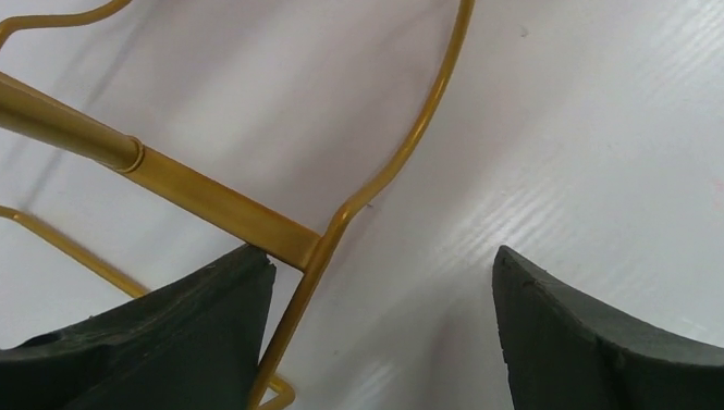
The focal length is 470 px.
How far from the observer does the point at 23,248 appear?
8.58 inches

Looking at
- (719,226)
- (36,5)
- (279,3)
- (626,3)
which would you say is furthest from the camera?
(36,5)

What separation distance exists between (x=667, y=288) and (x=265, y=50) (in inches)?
7.15

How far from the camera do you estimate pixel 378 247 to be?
179 mm

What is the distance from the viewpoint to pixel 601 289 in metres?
0.157

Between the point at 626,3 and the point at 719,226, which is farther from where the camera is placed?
the point at 626,3

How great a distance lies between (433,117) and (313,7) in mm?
75

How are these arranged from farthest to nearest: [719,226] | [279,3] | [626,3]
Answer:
[279,3] → [626,3] → [719,226]

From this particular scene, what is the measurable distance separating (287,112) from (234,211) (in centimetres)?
6.6

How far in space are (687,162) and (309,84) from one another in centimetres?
14.6

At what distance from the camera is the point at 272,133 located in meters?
0.198

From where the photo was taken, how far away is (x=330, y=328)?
0.583 ft

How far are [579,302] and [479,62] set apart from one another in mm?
116

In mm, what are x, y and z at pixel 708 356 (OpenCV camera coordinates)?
(49, 21, 63)

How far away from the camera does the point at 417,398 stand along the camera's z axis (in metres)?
0.166

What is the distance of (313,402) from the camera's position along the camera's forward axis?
17.5 centimetres

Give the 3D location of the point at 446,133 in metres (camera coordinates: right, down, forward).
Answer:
(0.033, -0.028, 0.180)

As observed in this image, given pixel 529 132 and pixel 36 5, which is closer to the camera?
pixel 529 132

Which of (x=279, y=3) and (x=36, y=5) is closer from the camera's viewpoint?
(x=279, y=3)

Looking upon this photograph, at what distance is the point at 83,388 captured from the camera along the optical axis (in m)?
0.065

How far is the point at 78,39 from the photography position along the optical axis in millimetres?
232

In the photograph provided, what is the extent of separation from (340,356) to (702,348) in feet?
0.412

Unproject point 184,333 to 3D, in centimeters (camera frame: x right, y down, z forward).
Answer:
(-3.4, 2.5, 9.4)
